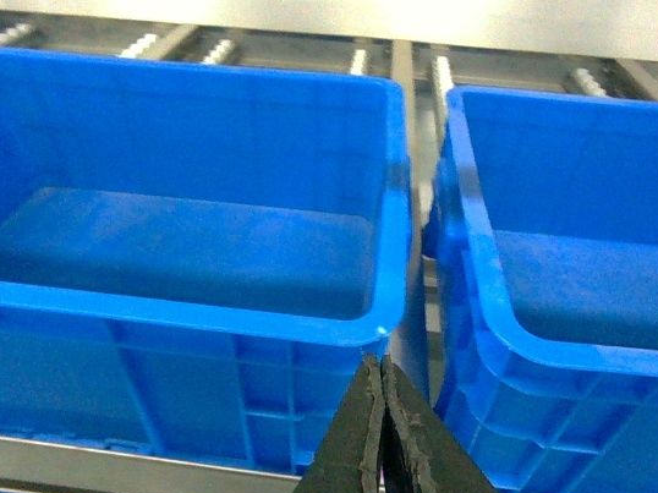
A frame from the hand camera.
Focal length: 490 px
What's the distance to the spot at (40, 23) from the camera position (mm)? Answer in a sentence.

Seen from the camera, the spot at (40, 23) lies at a depth of 1110 mm.

What's the distance to the spot at (379, 374) from the camera position (mm)? Answer in a sentence.

Seen from the camera, the spot at (379, 374) lies at a depth of 90 mm.

What's the distance to the spot at (305, 253) from the camera position (mm)? Answer in a sentence.

Seen from the camera, the spot at (305, 253) lies at a depth of 513 mm.

What's the distance to the spot at (385, 396) from the camera position (mm)? Answer in a sentence.

Seen from the camera, the spot at (385, 396) lies at a depth of 84 mm.

What's the distance to the spot at (258, 329) from the camera position (mm)? Answer in a sentence.

Seen from the camera, the spot at (258, 329) lies at a depth of 223 mm.

What's the distance to the spot at (64, 337) from the camera position (mm)? Answer in a sentence.

Seen from the camera, the spot at (64, 337) lies at a depth of 250 mm.

How far away from the viewer does the spot at (509, 443) sit (mm)? Answer in a sentence.

From the lens, the spot at (509, 443) is about 270 mm away.

